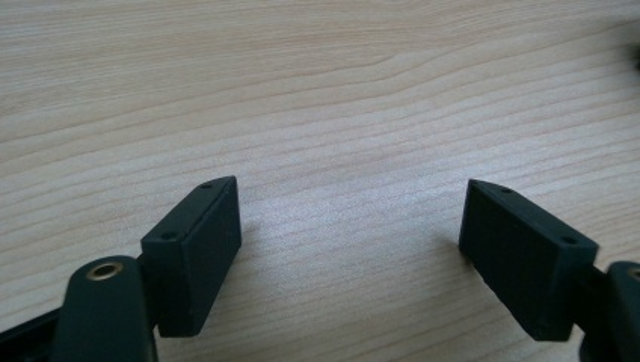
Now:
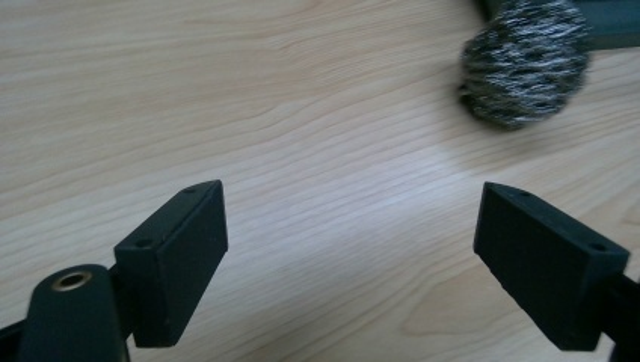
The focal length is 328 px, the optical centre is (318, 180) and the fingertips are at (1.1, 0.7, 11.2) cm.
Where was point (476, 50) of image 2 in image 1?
out of view
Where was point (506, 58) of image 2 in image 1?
out of view
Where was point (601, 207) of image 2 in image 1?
out of view
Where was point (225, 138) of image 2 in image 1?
[333, 86]
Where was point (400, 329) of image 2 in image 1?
out of view
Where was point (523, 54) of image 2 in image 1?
out of view
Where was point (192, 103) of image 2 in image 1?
[292, 44]
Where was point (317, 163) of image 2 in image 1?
[451, 128]
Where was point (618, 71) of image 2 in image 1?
out of view
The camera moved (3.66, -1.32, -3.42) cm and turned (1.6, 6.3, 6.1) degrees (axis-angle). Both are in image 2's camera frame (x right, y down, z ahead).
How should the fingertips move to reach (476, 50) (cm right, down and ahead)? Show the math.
Match in image 1: out of view, so can't triangulate
Depth ≈ 17.3 cm
Right of the camera = (x - centre x) * depth / focal length = (476 - 318) * 17.3 / 328 = 8.3 cm
Down from the camera = (y - centre y) * depth / focal length = (50 - 180) * 17.3 / 328 = -6.9 cm
Offset = (right, down, depth) - fingertips = (8.3, -6.9, 17.3) - (1.1, 0.7, 11.2) = (7.2, -7.6, 6.1) cm
Between the fingers? no
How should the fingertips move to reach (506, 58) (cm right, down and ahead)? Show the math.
Match in image 1: out of view, so can't triangulate
Depth ≈ 16.1 cm
Right of the camera = (x - centre x) * depth / focal length = (506 - 318) * 16.1 / 328 = 9.2 cm
Down from the camera = (y - centre y) * depth / focal length = (58 - 180) * 16.1 / 328 = -6.0 cm
Offset = (right, down, depth) - fingertips = (9.2, -6.0, 16.1) - (1.1, 0.7, 11.2) = (8.1, -6.7, 4.9) cm
Between the fingers? no
